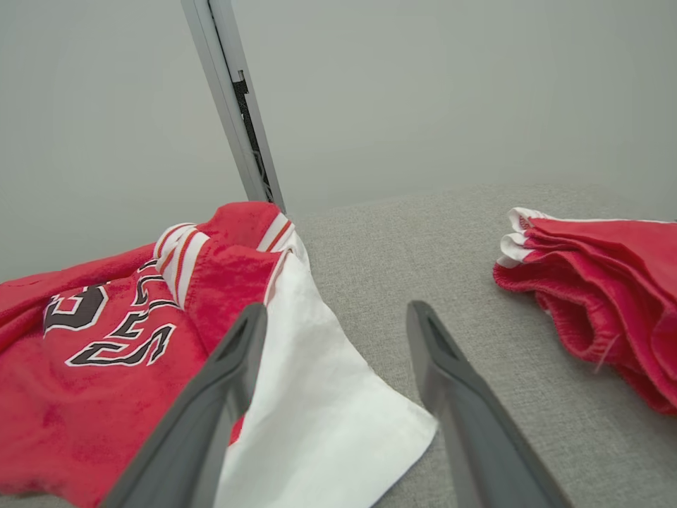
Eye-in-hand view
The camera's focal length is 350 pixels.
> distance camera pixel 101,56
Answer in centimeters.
47.1cm
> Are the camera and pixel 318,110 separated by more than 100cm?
no
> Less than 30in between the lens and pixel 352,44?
yes
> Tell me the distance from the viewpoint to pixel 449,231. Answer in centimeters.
31.1cm
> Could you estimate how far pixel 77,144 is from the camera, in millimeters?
541mm
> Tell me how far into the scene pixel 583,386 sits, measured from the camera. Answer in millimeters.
167mm
